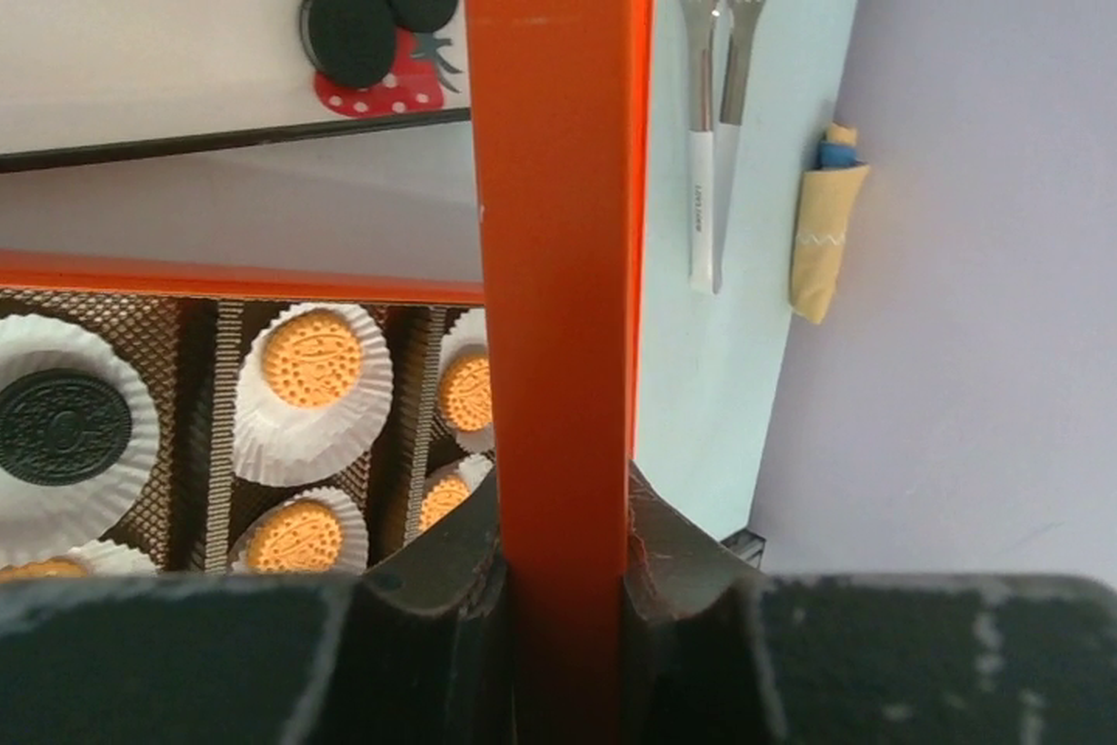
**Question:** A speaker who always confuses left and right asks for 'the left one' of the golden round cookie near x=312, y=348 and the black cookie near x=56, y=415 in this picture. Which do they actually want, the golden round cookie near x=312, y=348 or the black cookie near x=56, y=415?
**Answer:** the golden round cookie

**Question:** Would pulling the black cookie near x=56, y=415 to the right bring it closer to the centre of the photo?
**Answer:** yes

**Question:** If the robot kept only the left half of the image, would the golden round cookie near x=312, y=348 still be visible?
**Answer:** yes

